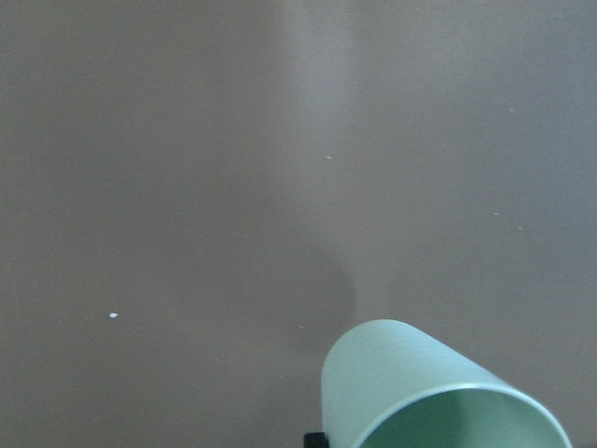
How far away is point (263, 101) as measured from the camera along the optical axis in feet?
0.825

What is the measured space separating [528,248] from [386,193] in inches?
3.68

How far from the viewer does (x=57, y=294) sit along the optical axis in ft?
0.785

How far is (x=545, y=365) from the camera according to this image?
262mm

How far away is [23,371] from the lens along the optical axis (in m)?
0.237

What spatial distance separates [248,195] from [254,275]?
0.046 meters

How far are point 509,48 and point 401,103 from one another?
0.253ft

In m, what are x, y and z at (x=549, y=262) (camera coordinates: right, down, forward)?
(0.153, 0.022, 0.264)

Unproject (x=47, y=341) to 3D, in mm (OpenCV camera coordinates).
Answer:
(-138, 63, 238)

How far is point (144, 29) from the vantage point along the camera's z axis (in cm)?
24.7

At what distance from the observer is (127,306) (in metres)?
0.242

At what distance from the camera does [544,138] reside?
10.44 inches

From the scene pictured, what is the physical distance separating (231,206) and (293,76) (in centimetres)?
8.4

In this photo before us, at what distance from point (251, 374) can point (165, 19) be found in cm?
20.9

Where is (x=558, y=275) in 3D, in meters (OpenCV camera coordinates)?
(0.158, 0.030, 0.264)

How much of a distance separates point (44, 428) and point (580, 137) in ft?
1.169

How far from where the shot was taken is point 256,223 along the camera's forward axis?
0.249 metres

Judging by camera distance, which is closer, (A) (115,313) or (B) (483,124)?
(A) (115,313)

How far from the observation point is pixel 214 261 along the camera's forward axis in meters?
0.247

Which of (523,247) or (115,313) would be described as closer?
(115,313)
